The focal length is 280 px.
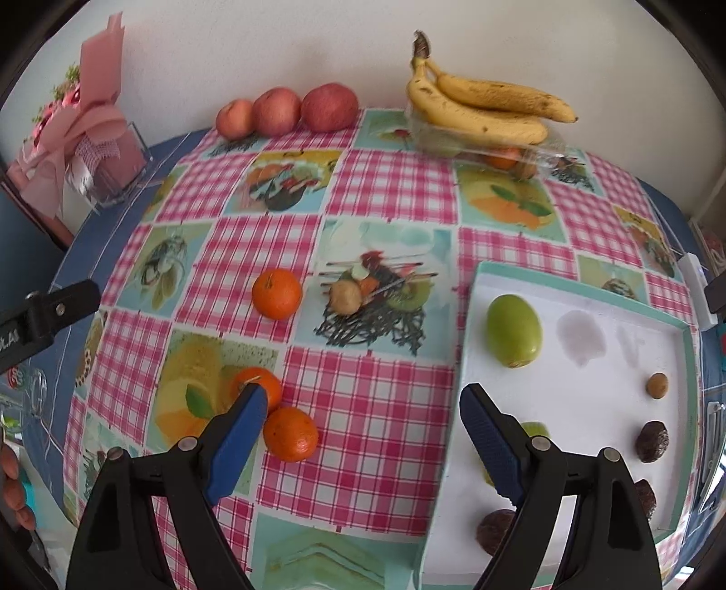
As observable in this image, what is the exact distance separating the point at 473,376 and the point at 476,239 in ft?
0.384

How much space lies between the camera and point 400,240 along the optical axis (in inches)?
8.96

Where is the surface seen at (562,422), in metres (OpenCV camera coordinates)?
(0.148, 0.082, 0.155)

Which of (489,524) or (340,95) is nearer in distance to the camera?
(489,524)

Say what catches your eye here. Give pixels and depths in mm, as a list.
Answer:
- white tray [590, 291]: 172 mm
- bench [399, 200]: 243 mm
- small brown fruit [346, 297]: 190 mm

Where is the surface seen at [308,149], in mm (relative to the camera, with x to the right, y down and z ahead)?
(-67, -204, 303)

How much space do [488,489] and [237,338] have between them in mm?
216

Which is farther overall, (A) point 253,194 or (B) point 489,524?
(A) point 253,194

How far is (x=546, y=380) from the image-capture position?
0.556 feet

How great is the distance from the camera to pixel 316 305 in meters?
0.212

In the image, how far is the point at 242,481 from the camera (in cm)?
15.9

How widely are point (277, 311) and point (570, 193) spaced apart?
13.82 inches

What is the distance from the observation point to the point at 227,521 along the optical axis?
0.472ft

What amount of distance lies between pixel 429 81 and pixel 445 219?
15.7 centimetres

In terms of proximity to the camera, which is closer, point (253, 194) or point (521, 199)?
point (521, 199)

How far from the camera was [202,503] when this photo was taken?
4.8 cm

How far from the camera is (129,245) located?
0.272 metres

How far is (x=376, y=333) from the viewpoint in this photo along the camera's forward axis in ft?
0.653
